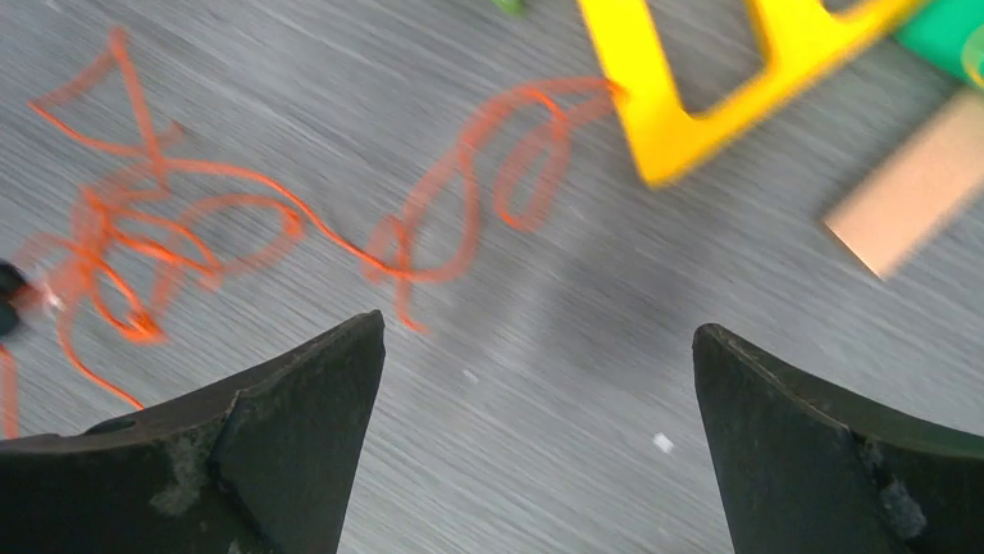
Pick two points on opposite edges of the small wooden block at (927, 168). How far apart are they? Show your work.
Physical span ≈ 2.8 cm
Endpoints: (905, 145), (963, 207)
Apparent span = sqrt((963 - 905)^2 + (207 - 145)^2) = 85 px
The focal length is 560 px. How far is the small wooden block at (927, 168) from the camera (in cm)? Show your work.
Depth = focal length * physical span / apparent span = 560 * 2.8 / 85 = 18.4 cm
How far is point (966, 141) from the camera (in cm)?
18.0
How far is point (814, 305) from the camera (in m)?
0.204
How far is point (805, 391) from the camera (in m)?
0.094
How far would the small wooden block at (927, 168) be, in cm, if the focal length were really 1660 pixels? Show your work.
Depth = focal length * physical span / apparent span = 1660 * 2.8 / 85 = 54.7 cm
